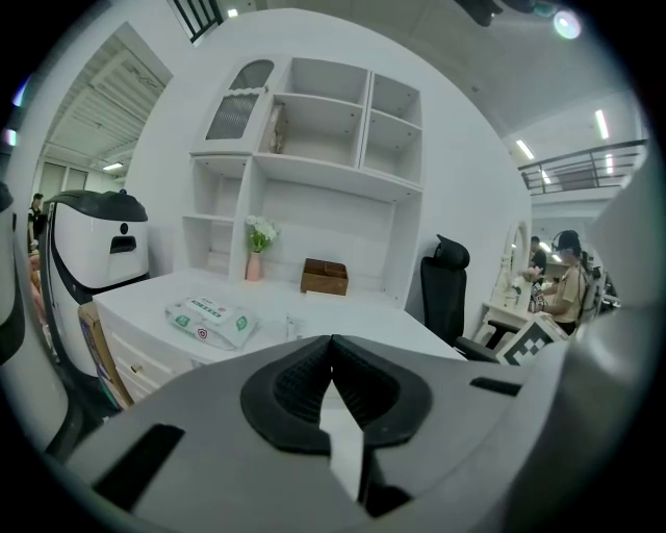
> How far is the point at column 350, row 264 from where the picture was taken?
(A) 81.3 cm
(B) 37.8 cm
A
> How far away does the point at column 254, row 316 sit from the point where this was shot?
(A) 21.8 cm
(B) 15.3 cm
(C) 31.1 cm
C
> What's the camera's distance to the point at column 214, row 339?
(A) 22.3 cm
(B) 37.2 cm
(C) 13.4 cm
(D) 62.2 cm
A
